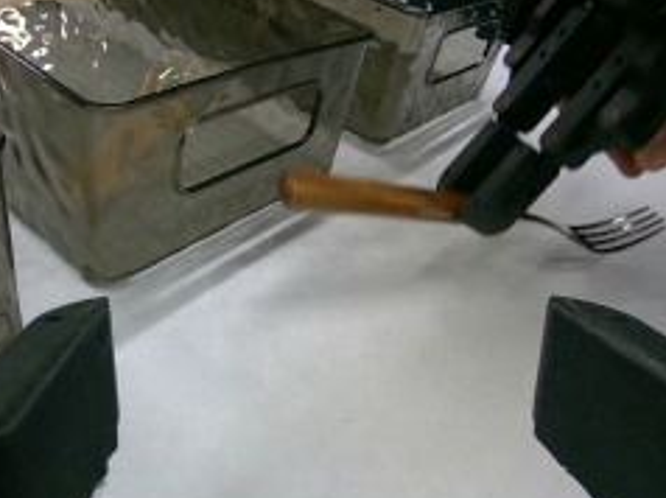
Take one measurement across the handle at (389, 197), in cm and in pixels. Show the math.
Actual size ≈ 7.7 cm
Edges: (280, 187), (461, 204)
Size in pixels = √((461 - 280)² + (204 - 187)²) = 182 px
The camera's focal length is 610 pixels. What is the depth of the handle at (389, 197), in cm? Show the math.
Distance from the camera = focal length × actual size / size in pixels = 610 × 7.7 / 182 = 25.8 cm
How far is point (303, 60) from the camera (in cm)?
24.3
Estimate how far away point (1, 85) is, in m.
0.212
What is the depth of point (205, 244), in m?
0.264
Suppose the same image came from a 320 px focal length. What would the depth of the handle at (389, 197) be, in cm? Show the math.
Distance from the camera = focal length × actual size / size in pixels = 320 × 7.7 / 182 = 13.5 cm
